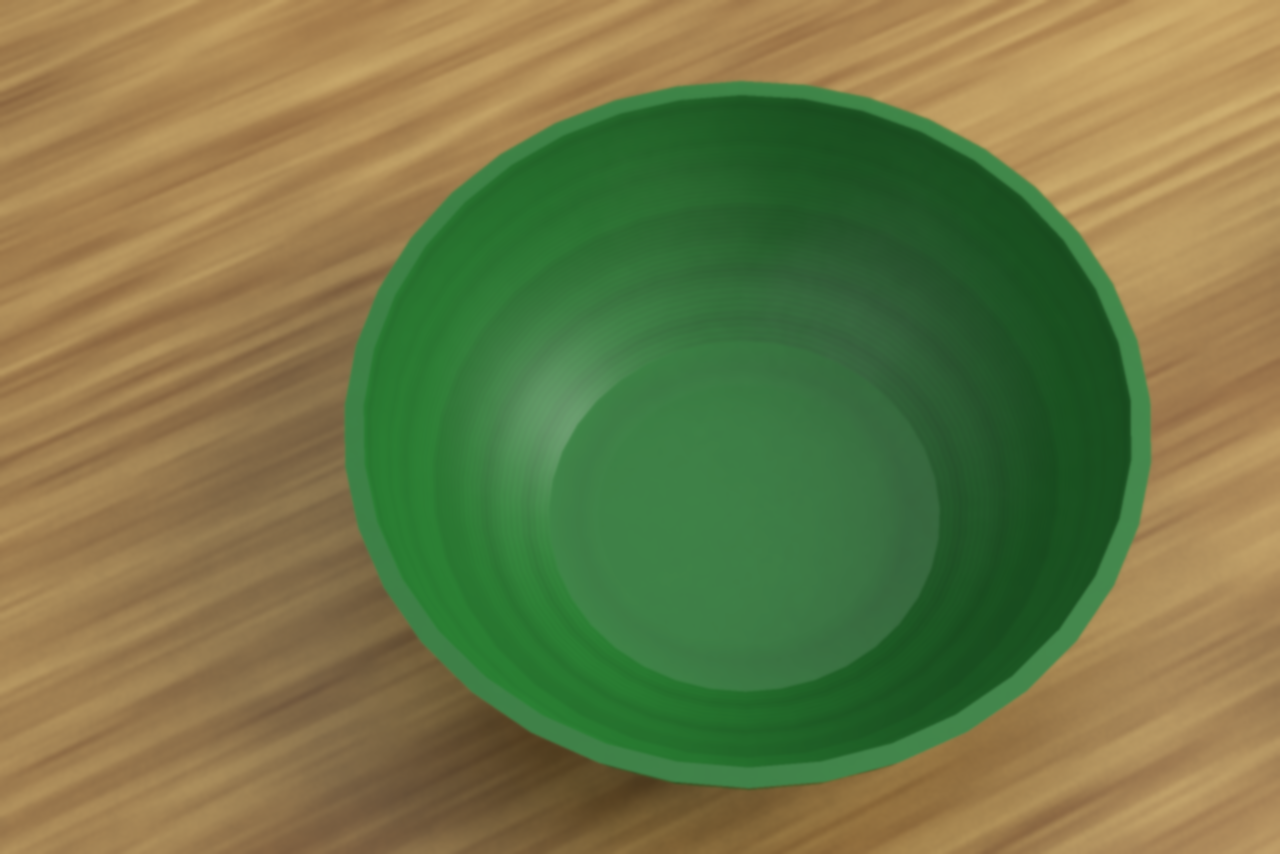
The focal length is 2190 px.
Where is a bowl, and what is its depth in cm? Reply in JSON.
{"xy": [747, 434], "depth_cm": 37.7}
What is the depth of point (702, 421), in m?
0.378
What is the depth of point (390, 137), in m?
0.415
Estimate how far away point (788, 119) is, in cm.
36.8
